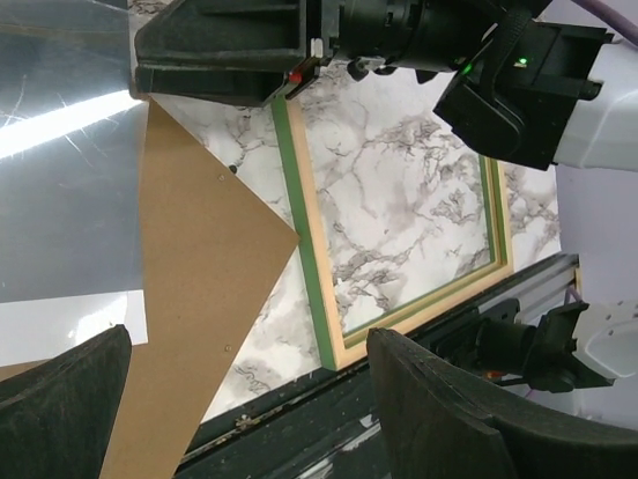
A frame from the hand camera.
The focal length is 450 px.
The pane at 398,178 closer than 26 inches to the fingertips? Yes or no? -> yes
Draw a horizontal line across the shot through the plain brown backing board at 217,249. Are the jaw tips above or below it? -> below
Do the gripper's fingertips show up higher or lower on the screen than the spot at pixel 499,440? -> higher
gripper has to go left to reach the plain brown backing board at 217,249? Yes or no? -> yes
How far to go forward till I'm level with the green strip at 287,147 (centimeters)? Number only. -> 24.9
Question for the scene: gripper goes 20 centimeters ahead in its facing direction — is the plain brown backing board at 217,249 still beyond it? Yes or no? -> no
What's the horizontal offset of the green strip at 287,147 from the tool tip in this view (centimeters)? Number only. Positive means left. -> -2.0
